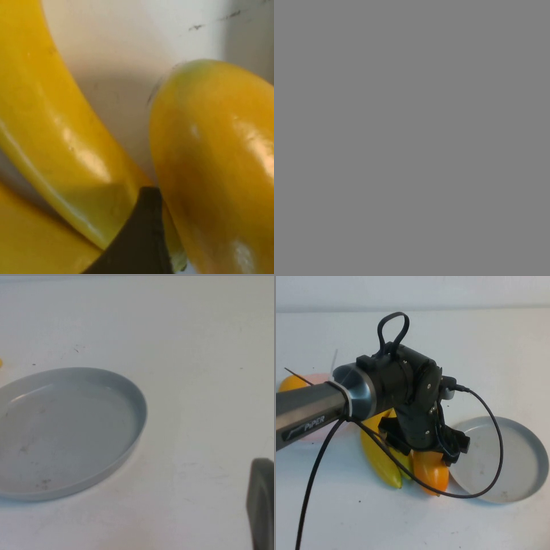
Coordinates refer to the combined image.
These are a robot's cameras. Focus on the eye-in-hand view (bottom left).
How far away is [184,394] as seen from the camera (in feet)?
1.290

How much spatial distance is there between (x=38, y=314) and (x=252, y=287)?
1.211 ft

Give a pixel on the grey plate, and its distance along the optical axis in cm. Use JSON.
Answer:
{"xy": [54, 430], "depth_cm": 36.4}

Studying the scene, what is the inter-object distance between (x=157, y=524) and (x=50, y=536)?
8.3 centimetres

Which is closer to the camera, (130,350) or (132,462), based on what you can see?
(132,462)

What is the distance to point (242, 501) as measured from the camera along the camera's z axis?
0.276 meters

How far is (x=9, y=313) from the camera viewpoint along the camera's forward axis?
0.624 meters

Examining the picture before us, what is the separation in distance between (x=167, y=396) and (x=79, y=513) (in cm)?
16.9

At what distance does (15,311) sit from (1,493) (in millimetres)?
427

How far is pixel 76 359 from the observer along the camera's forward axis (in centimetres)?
47.8

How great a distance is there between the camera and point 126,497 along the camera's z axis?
290 millimetres

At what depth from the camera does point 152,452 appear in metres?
0.328

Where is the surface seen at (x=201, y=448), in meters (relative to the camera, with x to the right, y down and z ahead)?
(0.061, 0.033, 0.325)

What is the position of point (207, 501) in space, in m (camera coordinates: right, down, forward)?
(0.057, 0.071, 0.279)

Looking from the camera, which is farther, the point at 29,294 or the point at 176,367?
the point at 29,294

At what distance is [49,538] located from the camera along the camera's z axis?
0.270 m

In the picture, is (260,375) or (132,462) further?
(260,375)

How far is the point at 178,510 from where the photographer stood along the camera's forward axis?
0.904ft
